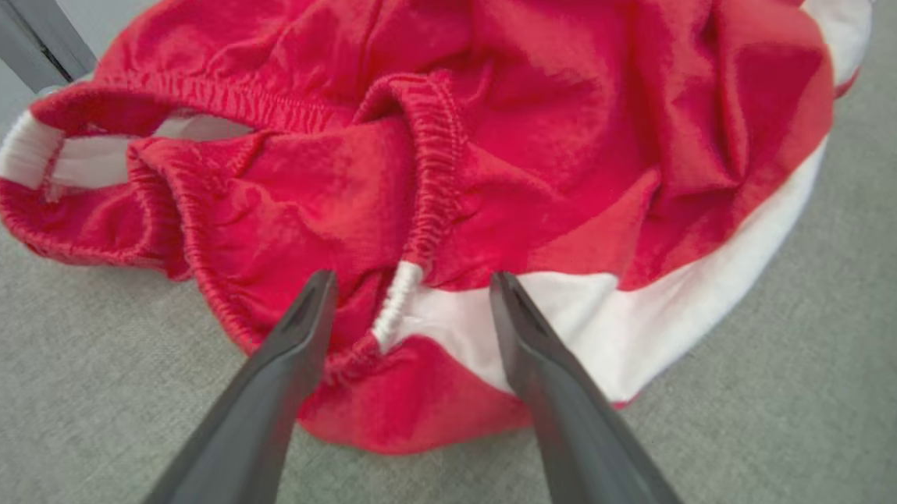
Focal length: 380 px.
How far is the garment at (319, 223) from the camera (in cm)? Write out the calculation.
True size ≈ 21.3 cm
Endpoints: (5, 223), (792, 223)
Size in the image = 792 − 5 = 787 px
Depth = focal length × true size / size in the image = 380 × 21.3 / 787 = 10.3 cm
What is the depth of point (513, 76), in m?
0.11
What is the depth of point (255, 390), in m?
0.07
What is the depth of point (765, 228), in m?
0.10
